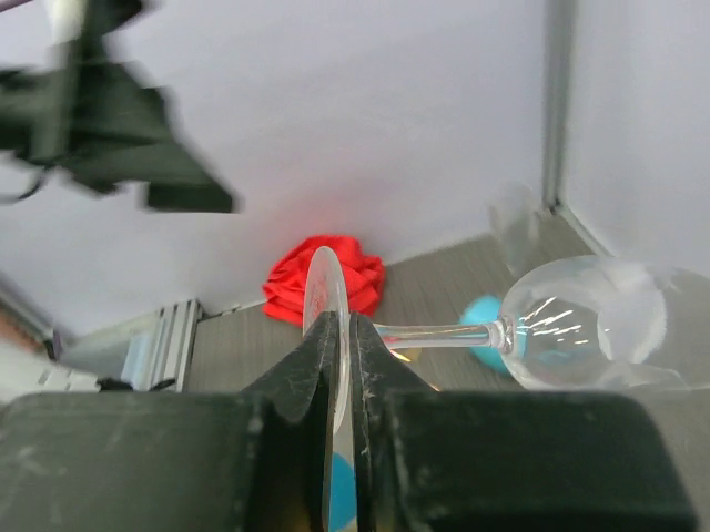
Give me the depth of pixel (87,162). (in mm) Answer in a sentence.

I'd estimate 247 millimetres.

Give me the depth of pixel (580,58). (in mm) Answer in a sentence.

That's 621 millimetres.

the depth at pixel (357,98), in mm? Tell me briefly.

660 millimetres.

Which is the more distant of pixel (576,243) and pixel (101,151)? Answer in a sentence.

Pixel (576,243) is further away.

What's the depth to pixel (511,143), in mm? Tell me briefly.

About 744 millimetres.

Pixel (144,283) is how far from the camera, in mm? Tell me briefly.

Somewhere near 841 millimetres.

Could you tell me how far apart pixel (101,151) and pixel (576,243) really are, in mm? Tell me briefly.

~726 millimetres

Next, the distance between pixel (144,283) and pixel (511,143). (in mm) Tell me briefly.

Looks like 724 millimetres.

